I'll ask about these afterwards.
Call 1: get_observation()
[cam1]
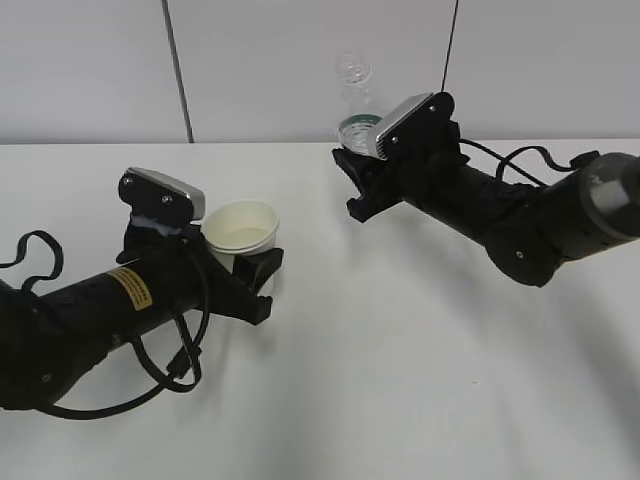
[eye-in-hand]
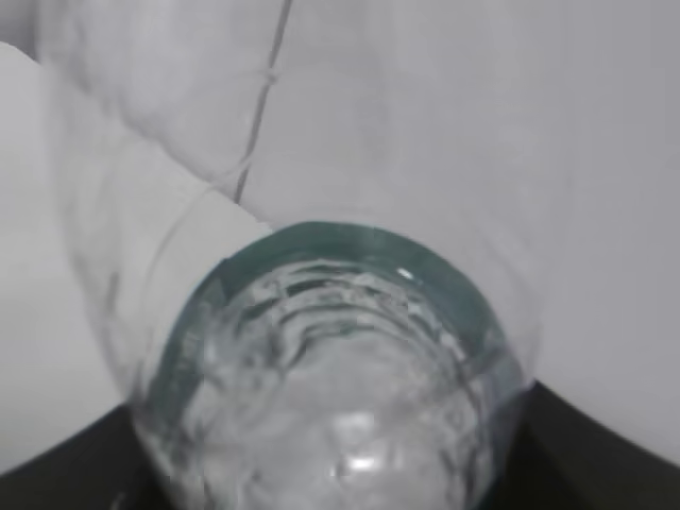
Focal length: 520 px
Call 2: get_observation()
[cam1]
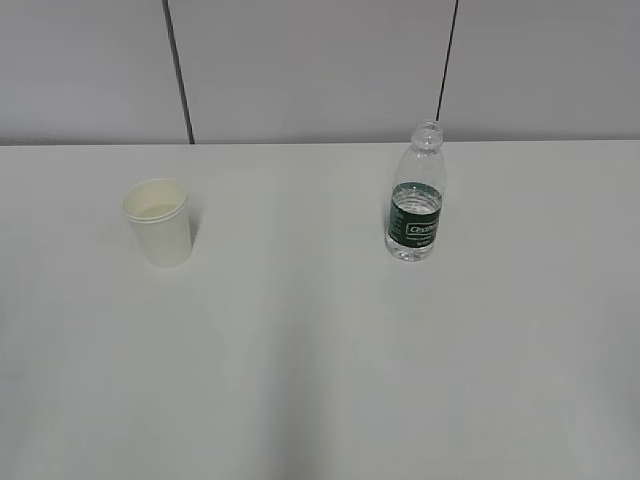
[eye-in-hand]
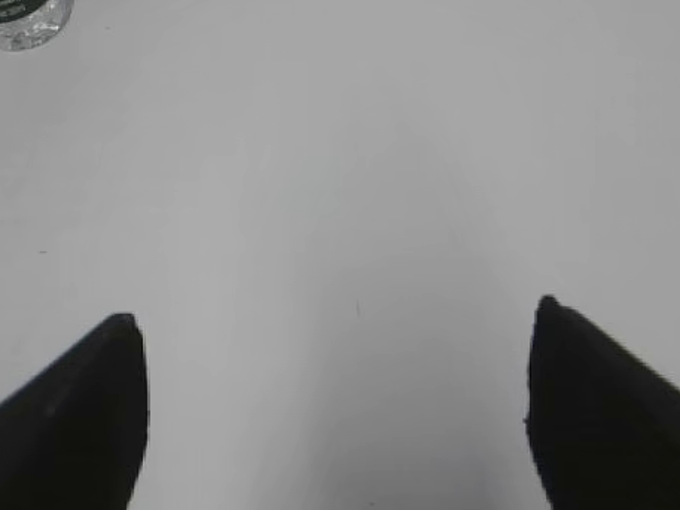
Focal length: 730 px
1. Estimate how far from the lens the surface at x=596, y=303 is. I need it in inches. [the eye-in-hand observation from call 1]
13.0 inches
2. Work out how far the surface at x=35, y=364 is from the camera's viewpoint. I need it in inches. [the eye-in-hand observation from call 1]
10.7 inches
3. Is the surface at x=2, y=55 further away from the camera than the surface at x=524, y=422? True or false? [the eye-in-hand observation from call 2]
true
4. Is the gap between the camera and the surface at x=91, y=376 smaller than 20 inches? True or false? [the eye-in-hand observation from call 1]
true
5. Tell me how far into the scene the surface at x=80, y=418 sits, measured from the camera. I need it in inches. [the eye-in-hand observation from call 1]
10.0 inches
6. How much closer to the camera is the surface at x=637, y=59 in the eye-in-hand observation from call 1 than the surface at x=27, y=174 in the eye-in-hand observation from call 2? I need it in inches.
5.5 inches
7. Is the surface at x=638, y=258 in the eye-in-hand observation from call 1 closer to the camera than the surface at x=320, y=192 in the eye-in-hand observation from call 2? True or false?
true
